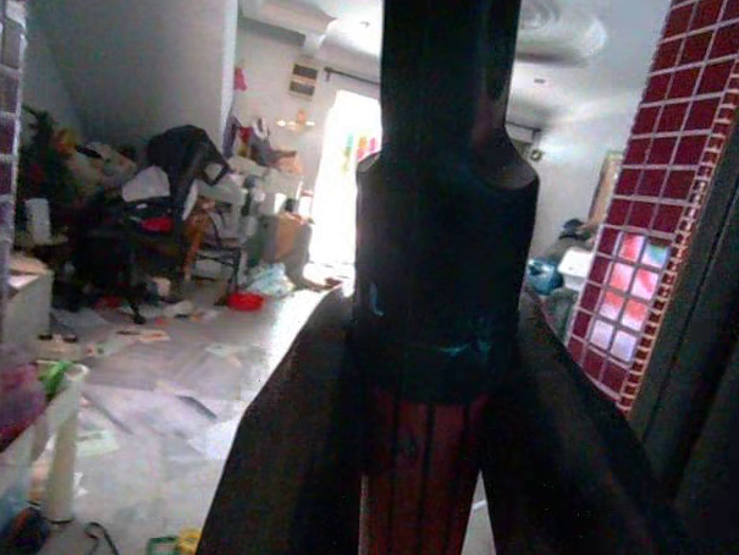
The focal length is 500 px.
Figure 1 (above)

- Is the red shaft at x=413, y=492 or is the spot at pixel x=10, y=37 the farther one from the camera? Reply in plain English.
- The spot at pixel x=10, y=37 is deeper.
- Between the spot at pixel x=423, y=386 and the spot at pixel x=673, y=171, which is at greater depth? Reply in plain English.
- The spot at pixel x=673, y=171 is the farther one.
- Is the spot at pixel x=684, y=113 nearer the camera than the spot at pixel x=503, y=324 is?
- No.
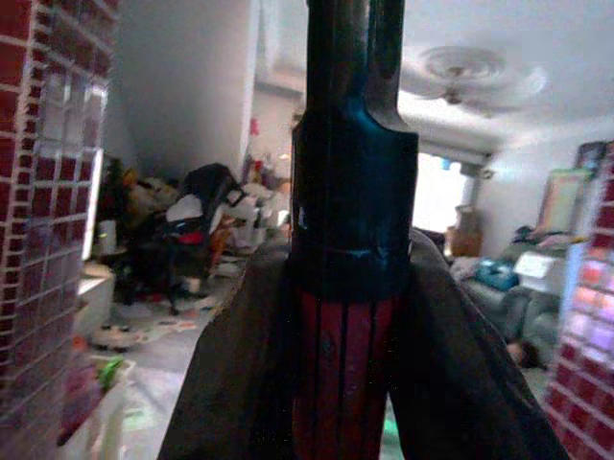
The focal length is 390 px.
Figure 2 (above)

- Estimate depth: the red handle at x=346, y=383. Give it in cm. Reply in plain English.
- Looks like 7.4 centimeters.
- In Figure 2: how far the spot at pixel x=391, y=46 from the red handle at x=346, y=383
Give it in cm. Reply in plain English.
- The distance is about 6.1 centimeters.
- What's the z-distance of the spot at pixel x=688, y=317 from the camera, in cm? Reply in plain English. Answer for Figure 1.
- Maybe 67.8 centimeters.
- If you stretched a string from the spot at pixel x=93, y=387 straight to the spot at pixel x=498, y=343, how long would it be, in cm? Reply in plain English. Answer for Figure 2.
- roughly 103.4 centimeters
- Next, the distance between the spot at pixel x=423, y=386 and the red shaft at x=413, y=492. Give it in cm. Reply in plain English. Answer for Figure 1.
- My estimate is 2.1 centimeters.
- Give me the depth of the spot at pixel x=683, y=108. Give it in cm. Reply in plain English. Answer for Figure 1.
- Roughly 73.5 centimeters.
